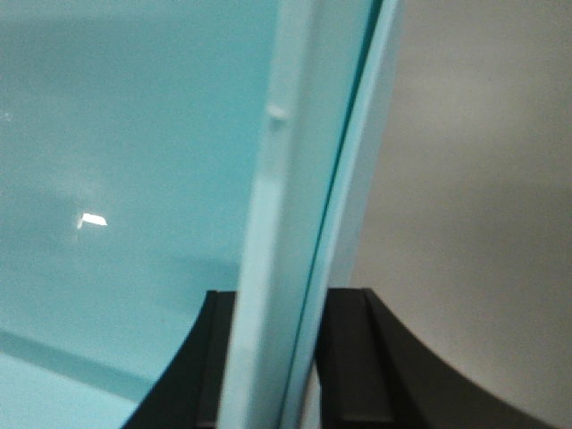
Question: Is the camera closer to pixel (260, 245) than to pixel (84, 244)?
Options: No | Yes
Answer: Yes

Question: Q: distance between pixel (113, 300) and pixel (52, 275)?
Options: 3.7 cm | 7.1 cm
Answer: 3.7 cm

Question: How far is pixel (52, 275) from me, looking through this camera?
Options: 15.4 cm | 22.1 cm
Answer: 22.1 cm

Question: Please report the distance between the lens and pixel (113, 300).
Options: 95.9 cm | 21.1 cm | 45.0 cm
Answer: 21.1 cm

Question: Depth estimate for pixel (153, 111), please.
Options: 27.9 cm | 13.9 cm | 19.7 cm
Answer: 19.7 cm

